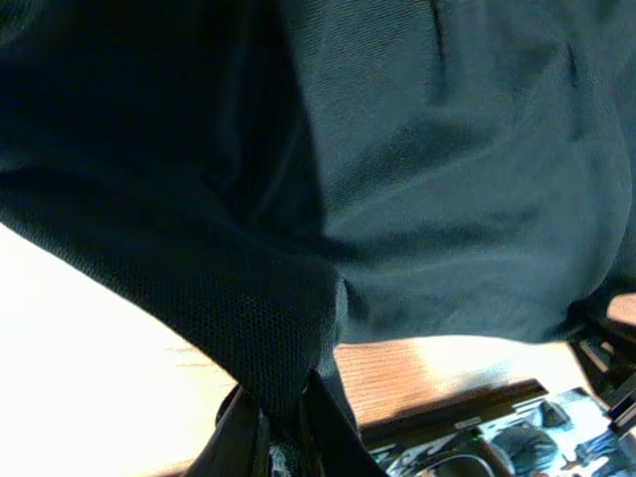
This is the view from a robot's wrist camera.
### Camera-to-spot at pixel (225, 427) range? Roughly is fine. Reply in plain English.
From the lens, the spot at pixel (225, 427) is about 65 millimetres away.

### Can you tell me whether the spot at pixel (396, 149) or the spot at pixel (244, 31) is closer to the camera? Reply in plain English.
Of the spot at pixel (396, 149) and the spot at pixel (244, 31), the lower depth value goes to the spot at pixel (244, 31).

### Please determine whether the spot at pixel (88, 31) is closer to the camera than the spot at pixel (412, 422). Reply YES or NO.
YES.

